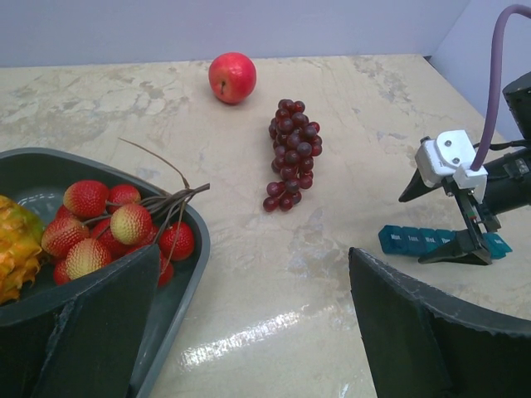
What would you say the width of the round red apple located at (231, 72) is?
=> Something like 3.0 in.
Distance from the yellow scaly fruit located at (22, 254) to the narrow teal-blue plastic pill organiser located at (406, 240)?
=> Looks like 17.3 in.
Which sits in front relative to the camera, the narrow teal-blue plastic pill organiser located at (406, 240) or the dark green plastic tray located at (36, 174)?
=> That would be the dark green plastic tray.
